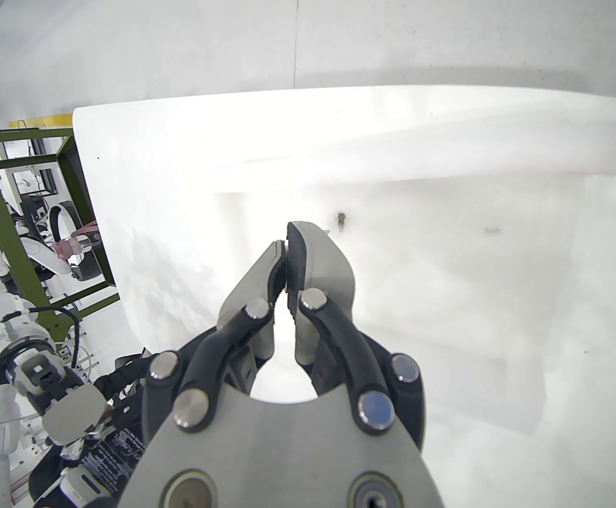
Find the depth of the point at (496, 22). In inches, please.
The point at (496, 22) sits 18.7 in from the camera.
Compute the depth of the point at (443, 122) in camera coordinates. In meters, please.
In this image, the depth of the point at (443, 122) is roughly 0.133 m.
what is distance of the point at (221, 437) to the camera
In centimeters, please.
Looking through the camera, the point at (221, 437) is about 5.3 cm away.
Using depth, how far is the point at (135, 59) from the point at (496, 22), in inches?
The actual distance between the point at (135, 59) and the point at (496, 22) is close to 59.7 in.
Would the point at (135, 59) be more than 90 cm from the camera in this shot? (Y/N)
Y
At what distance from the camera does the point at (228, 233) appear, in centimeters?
In camera coordinates, the point at (228, 233) has a depth of 28.2 cm.
